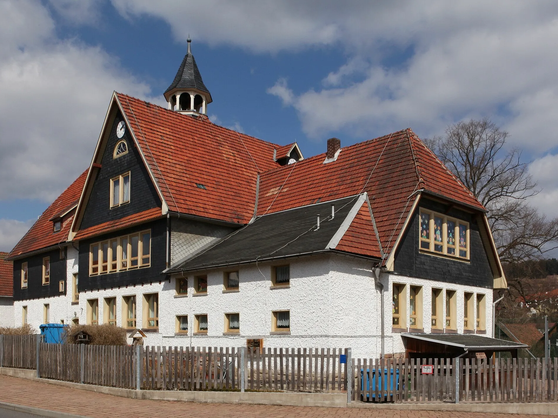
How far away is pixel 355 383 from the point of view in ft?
51.9

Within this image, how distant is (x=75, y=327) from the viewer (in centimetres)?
2190

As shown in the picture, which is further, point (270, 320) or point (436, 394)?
point (270, 320)

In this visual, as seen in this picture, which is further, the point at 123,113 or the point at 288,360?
the point at 123,113

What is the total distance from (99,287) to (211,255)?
767 cm

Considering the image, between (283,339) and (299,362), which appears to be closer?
(299,362)

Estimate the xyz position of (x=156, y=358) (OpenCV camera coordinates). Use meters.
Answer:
(-3.37, 4.10, 17.33)

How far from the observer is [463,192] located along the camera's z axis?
24024mm

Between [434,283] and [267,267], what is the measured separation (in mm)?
6231

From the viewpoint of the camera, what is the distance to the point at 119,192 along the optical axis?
27.7m

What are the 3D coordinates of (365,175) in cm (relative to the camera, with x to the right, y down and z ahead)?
(330, -128, 2400)

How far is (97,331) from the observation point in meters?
21.7

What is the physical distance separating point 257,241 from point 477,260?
894 cm

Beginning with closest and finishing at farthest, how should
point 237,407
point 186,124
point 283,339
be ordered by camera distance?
point 237,407 → point 283,339 → point 186,124

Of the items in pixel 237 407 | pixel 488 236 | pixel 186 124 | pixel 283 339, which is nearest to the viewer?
pixel 237 407

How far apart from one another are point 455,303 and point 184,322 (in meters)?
10.1

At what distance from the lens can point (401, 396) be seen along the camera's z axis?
51.3 ft

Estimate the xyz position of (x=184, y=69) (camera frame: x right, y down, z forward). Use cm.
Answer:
(-570, -844, 3816)

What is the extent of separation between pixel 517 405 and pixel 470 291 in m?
9.01

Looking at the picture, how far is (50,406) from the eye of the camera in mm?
14954

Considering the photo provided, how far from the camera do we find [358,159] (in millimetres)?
25518

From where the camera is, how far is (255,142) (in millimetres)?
33869

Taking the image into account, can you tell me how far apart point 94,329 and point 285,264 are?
7.22 m
